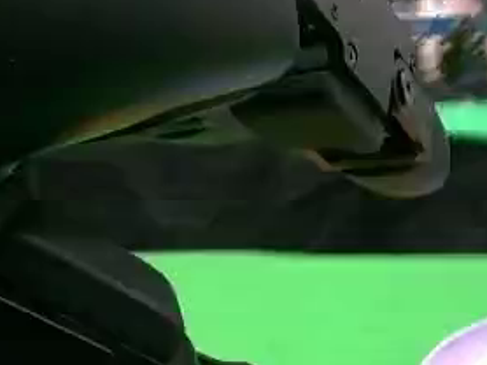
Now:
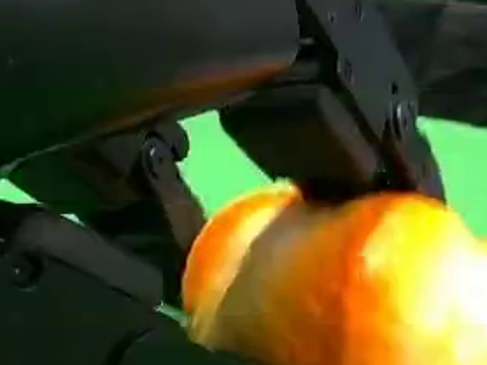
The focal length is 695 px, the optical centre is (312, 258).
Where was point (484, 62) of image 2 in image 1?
[329, 178]
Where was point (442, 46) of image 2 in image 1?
[290, 170]
